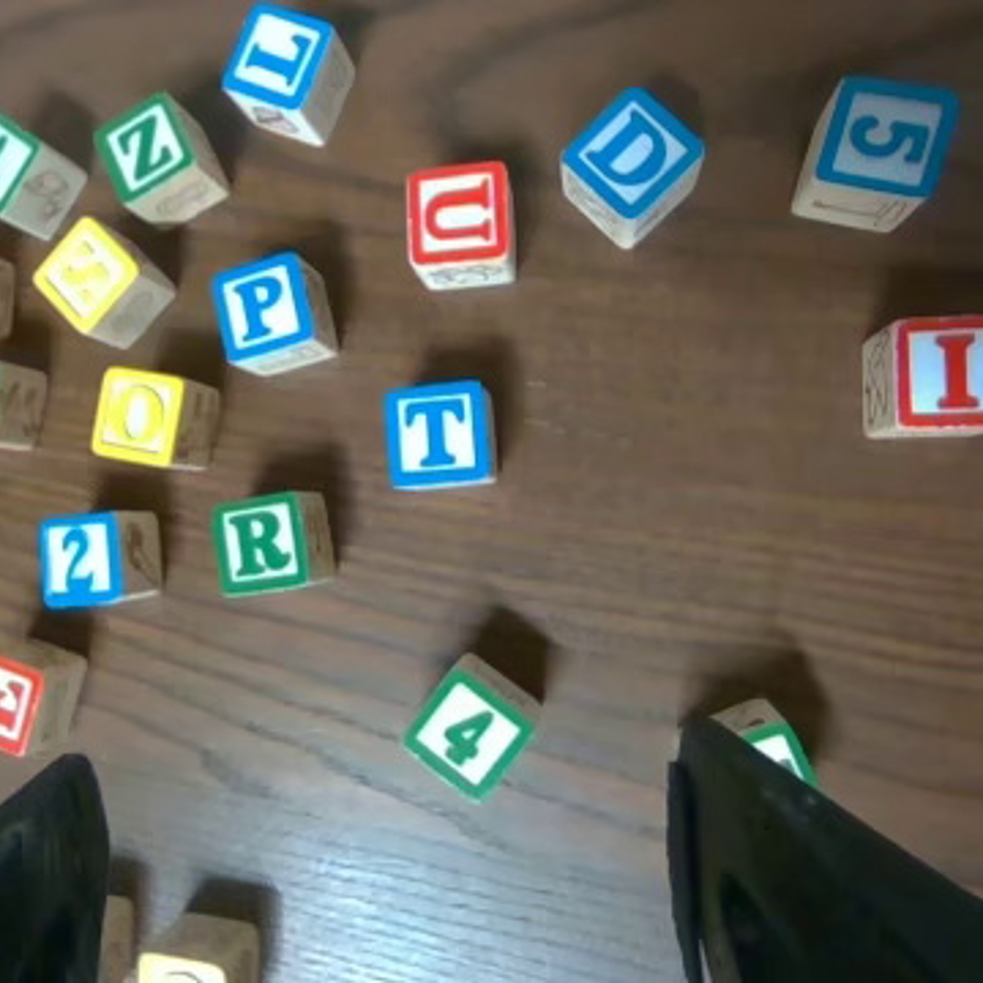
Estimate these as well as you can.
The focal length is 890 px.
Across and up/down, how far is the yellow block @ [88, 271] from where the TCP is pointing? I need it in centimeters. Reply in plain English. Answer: You'd go 9 centimeters left and 1 centimeter up.
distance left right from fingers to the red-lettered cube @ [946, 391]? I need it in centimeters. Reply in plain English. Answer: Looks like 15 centimeters right.
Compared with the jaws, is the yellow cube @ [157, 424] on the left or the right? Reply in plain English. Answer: Should be left.
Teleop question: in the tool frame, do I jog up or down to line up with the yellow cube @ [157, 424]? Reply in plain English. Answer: For pointing at the yellow cube @ [157, 424], the required vertical shift in the gripper frame is down.
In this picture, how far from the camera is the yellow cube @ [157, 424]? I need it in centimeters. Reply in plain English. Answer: The camera is 29 centimeters from the yellow cube @ [157, 424].
